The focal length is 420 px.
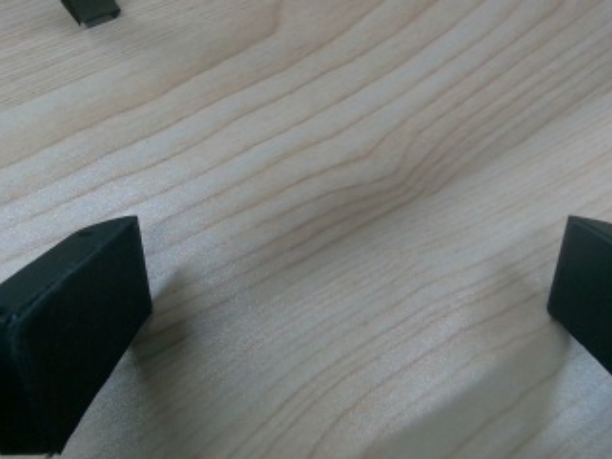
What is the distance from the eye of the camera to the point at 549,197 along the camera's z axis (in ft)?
0.376

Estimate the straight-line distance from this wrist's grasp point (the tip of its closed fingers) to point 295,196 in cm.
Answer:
2.2

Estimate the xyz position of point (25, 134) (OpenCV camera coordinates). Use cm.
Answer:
(-8.2, -2.8, 12.1)

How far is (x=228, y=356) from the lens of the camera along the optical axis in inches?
3.80

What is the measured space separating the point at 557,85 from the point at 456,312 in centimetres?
8.7

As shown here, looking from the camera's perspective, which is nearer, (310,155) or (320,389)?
(320,389)

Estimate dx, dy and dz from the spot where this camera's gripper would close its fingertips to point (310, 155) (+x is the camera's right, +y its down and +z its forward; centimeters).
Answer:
(-1.1, -2.8, 0.7)

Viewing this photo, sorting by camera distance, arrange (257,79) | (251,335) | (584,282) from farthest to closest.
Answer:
(257,79), (251,335), (584,282)

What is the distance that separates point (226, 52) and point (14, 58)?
68 millimetres

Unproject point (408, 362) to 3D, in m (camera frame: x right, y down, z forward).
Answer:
(0.024, 0.031, 0.096)

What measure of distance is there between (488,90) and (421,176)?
0.041 meters

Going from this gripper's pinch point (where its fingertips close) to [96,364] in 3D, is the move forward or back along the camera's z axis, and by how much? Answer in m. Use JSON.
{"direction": "back", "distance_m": 0.041}

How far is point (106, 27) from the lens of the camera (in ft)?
0.460

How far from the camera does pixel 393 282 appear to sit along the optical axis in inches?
4.10

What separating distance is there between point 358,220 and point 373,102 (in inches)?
1.64

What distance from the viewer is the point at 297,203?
0.113 meters

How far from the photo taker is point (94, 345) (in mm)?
71

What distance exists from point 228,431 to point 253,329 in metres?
0.022

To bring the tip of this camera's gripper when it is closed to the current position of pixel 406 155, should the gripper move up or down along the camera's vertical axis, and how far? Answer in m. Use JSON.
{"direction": "up", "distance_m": 0.028}

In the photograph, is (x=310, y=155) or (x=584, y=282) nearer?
(x=584, y=282)

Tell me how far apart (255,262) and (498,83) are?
0.098 metres

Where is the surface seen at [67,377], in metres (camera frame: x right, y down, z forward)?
(-0.037, 0.023, 0.064)

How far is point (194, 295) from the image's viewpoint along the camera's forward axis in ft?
0.336

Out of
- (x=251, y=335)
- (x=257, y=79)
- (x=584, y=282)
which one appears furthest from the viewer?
(x=257, y=79)

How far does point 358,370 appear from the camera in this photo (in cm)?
9.5

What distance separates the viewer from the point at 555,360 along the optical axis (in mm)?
96
